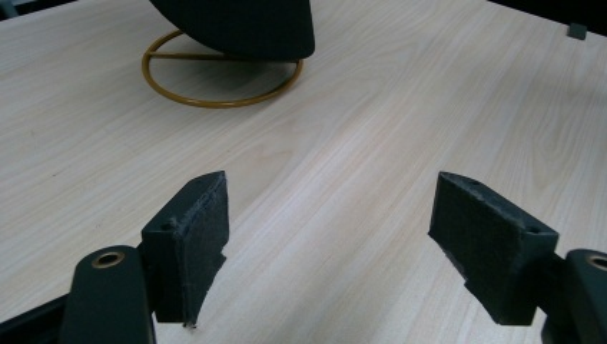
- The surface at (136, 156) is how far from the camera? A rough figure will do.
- 23 centimetres.
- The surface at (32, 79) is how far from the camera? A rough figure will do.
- 28 centimetres.
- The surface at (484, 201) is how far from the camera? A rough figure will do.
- 8 centimetres.
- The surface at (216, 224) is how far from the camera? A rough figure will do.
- 9 centimetres.
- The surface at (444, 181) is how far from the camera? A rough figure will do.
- 9 centimetres.
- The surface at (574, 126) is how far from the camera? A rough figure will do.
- 29 centimetres.
